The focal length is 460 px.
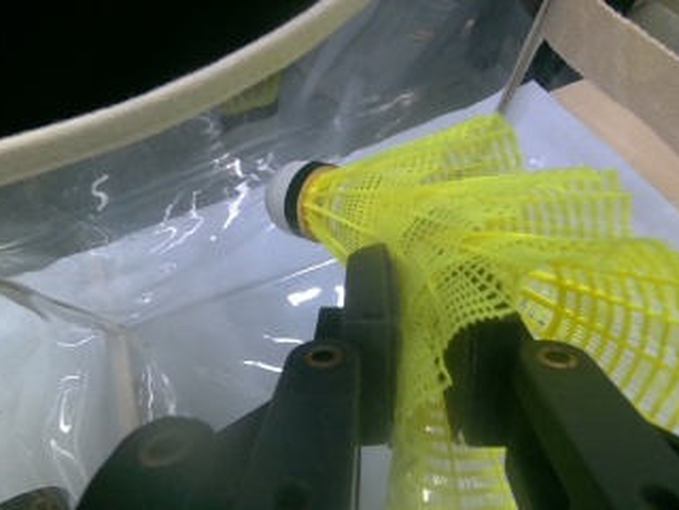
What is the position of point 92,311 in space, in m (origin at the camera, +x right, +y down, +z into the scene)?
(-0.150, 0.034, 0.289)

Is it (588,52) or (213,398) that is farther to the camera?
(213,398)

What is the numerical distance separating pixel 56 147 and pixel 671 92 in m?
0.18

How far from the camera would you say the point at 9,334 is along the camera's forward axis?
0.923 feet

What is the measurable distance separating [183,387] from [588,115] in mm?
395

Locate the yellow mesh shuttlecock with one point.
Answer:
[516,243]

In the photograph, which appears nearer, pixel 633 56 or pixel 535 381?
pixel 535 381

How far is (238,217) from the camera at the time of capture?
324mm

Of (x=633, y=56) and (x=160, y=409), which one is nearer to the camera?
(x=633, y=56)

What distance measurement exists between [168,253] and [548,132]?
0.31 meters

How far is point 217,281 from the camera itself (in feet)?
0.98

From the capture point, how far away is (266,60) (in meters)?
0.11

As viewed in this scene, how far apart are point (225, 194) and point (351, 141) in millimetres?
103

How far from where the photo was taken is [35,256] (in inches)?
12.24

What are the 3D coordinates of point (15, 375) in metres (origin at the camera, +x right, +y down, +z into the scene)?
(-0.181, 0.067, 0.269)

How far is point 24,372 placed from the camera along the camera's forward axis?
27.0 centimetres

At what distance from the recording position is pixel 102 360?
0.893 ft

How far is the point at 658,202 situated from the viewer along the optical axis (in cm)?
32.6
